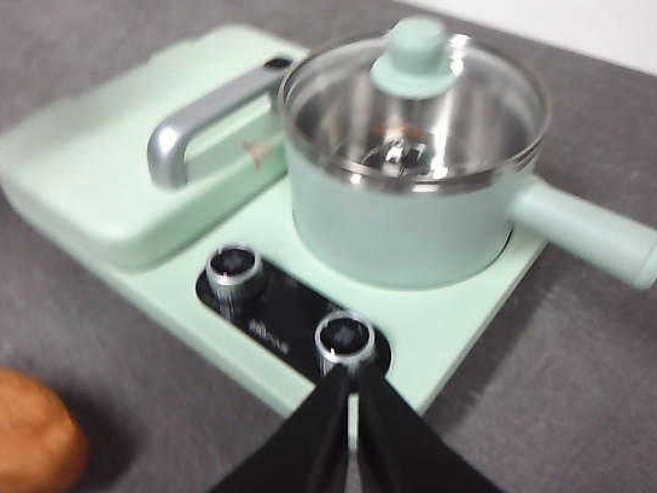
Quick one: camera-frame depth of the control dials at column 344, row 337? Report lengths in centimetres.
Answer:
About 29.2 centimetres from the camera.
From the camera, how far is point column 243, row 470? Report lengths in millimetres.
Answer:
It's roughly 79 millimetres from the lens.
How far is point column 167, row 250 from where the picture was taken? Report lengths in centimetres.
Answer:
Estimated at 35.5 centimetres.
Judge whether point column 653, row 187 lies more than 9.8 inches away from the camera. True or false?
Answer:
True
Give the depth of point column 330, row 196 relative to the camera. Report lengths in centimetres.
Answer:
Approximately 30.5 centimetres.
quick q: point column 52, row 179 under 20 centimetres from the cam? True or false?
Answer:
False
